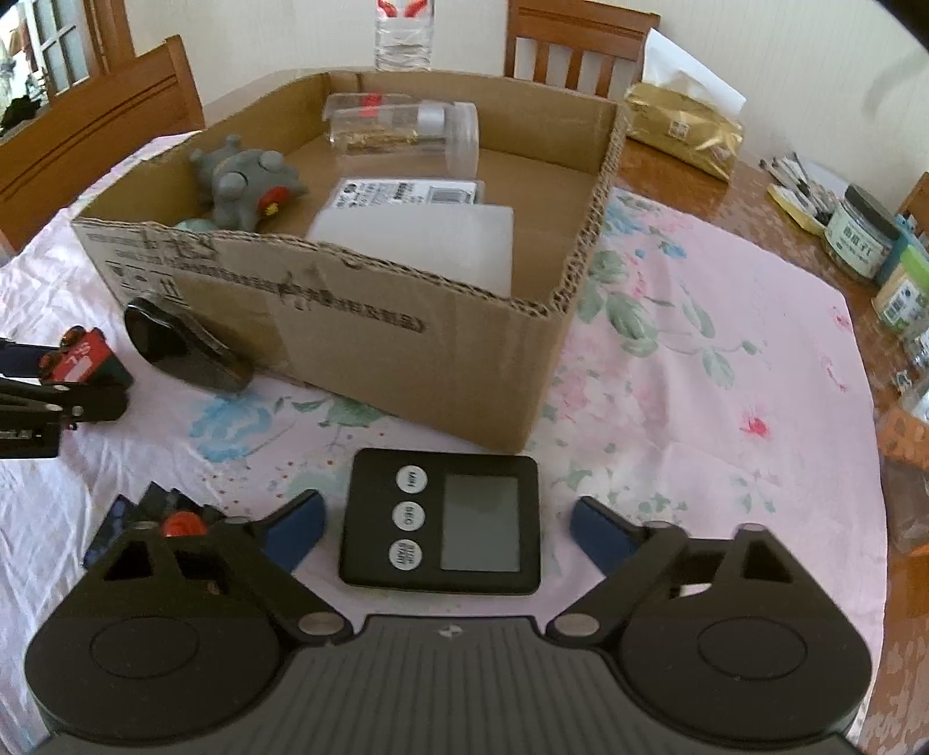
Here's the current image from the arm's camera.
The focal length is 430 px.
From where the picture was taken, the black timer is about 14.6 cm away.
A grasp on the black timer requires a jaw opening of about 6.8 cm.
